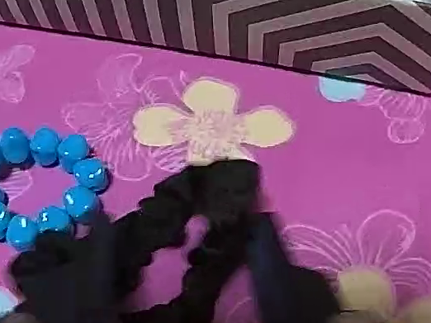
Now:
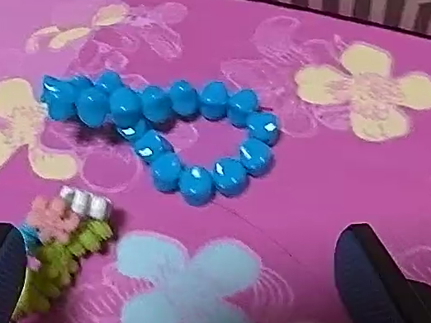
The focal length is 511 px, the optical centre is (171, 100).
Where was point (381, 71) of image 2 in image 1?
[226, 107]
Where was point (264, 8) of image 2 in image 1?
[110, 46]
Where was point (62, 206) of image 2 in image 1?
out of view
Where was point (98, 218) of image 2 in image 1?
out of view
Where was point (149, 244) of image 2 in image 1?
out of view
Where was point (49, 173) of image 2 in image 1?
out of view
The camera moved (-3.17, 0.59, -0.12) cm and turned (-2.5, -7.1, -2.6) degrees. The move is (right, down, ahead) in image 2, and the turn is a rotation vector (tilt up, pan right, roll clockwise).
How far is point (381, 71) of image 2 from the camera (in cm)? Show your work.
Same point in image 1: (226, 107)
Lens distortion: too large to triangulate
Estimated depth ≈ 15.5 cm
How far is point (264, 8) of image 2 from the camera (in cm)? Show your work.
Same point in image 1: (110, 46)
Lens distortion: small
With the camera's turn undone = (110, 46) rotated by (2.5, 7.1, 2.6) degrees = (176, 22)
Parallax in x = 176 - 264 = -88 px
Pixels from centre = 176 - 171 = 5 px
Depth = (focal length × move right - pixels from centre × move ahead) / parallax = (511 × (-3.17) - 5 × (-0.12)) / (-88) = (-1619.87 - (-0.6)) / (-88) = -1619.27 / (-88) = 18.4 cm
